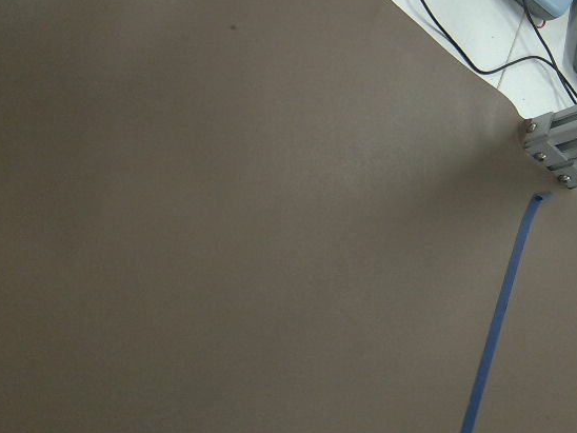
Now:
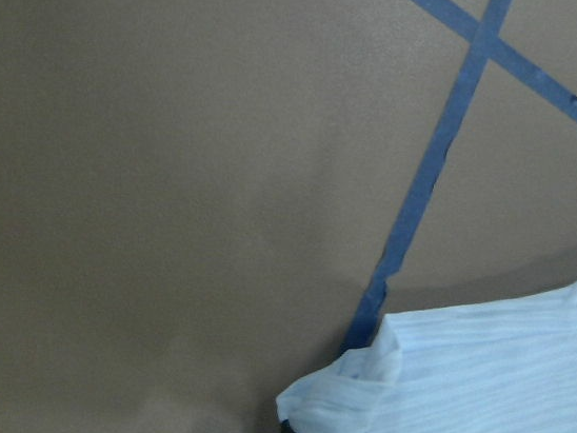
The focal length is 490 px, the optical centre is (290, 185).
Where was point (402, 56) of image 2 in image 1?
out of view
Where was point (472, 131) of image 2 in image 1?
out of view
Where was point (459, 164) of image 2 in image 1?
out of view
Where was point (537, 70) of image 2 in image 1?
out of view
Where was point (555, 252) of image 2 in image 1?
out of view
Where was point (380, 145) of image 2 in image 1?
out of view
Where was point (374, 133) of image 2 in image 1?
out of view
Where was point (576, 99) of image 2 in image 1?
out of view
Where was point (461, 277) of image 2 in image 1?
out of view
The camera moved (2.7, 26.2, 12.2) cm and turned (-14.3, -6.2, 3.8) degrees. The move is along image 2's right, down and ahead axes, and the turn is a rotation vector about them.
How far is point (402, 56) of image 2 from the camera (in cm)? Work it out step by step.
Same point in image 1: out of view, so can't triangulate
Estimated depth ~ 18.1 cm
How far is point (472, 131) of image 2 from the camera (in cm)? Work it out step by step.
Same point in image 1: out of view, so can't triangulate
Estimated depth ~ 19.1 cm
